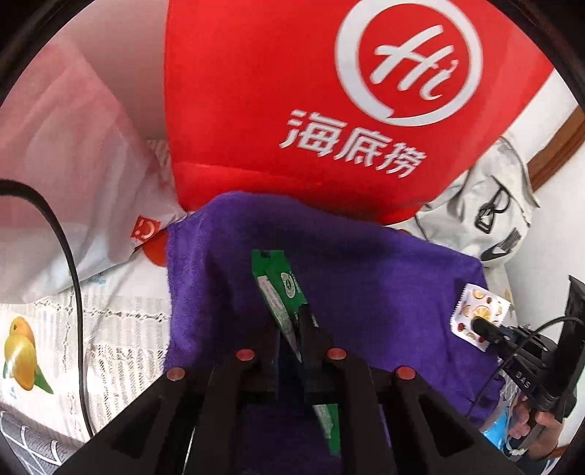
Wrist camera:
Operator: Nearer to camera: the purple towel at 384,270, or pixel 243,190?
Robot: Pixel 243,190
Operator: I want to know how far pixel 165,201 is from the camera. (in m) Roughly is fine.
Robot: Around 0.15 metres
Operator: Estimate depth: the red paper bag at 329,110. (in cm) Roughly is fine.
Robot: Around 9 centimetres
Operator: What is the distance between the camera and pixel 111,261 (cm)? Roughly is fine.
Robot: Around 11 centimetres
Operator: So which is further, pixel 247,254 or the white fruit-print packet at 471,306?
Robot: The white fruit-print packet at 471,306
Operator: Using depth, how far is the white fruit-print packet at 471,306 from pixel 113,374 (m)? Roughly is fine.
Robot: Around 0.35 metres
